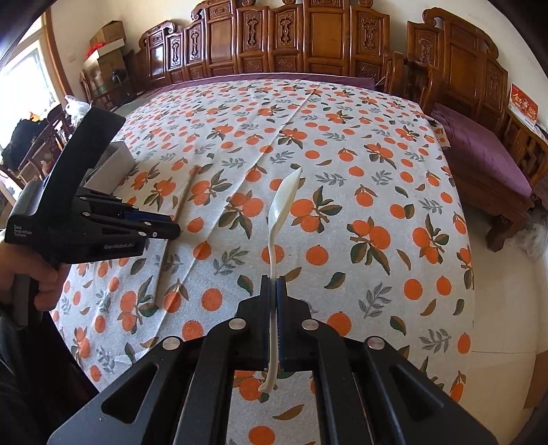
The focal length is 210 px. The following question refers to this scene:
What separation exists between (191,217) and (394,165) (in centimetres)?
28.4

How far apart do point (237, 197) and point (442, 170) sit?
323mm

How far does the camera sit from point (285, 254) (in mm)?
197

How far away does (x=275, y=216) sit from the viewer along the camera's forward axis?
143 millimetres

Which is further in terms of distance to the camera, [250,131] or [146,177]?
[250,131]

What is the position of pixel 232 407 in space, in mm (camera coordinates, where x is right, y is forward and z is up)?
(-32, 121, -139)

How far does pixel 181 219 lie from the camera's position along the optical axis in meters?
0.237

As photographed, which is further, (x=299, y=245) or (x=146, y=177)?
(x=146, y=177)

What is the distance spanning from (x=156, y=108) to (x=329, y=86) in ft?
1.852

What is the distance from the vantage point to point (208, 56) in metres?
1.065

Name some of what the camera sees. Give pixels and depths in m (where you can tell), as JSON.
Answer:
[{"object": "carved wooden screen", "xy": [308, 37]}, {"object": "purple bench", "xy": [479, 154]}, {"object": "white spoon", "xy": [282, 205], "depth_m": 0.143}, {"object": "thin wooden chopstick", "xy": [185, 198], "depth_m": 0.256}]

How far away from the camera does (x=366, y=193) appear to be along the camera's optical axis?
23.1cm

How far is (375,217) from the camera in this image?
0.691 feet

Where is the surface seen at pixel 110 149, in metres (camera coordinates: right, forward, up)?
(-0.353, 0.331, 0.177)

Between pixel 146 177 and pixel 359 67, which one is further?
pixel 359 67

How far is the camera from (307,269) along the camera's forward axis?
0.186 m

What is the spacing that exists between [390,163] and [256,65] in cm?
125.1

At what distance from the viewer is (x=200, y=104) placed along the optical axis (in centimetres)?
47.3
